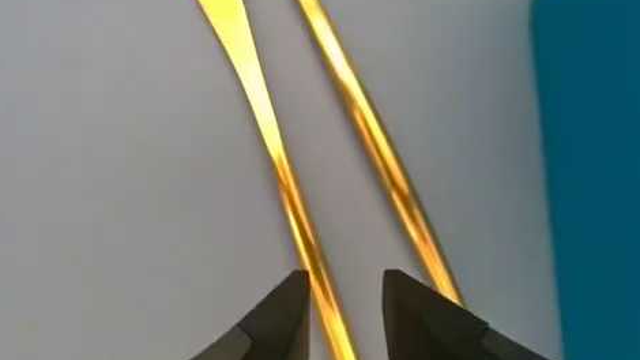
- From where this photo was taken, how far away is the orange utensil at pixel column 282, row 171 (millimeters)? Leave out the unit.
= 136
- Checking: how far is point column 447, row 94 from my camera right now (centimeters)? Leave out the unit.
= 14.7
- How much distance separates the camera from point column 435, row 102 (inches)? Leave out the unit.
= 5.8
